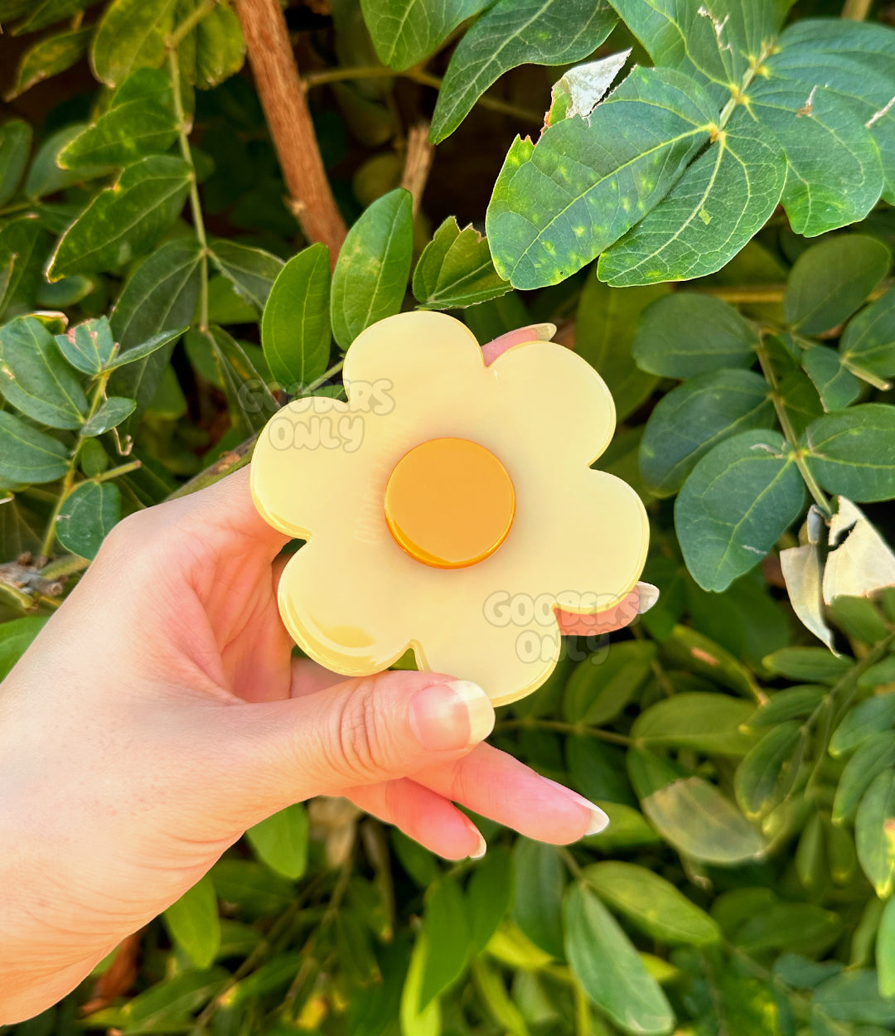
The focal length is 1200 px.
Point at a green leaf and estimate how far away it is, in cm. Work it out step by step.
Location: (592, 177)
Opposite edges: (495, 264), (699, 86)
Apparent size = sqrt((699 - 495)^2 + (264 - 86)^2) = 271 px
Physical size: about 5.0 cm
Depth = focal length * physical size / apparent size = 1200 * 5.0 / 271 = 22.1 cm
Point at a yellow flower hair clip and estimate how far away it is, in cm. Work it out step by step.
Location: (447, 506)
Opposite edges: (255, 497), (643, 516)
Apparent size = sqrt((643 - 255)^2 + (516 - 497)^2) = 388 px
Physical size: about 7.9 cm
Depth = focal length * physical size / apparent size = 1200 * 7.9 / 388 = 24.4 cm
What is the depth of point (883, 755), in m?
0.318
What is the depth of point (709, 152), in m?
0.236
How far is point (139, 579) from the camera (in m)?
0.264
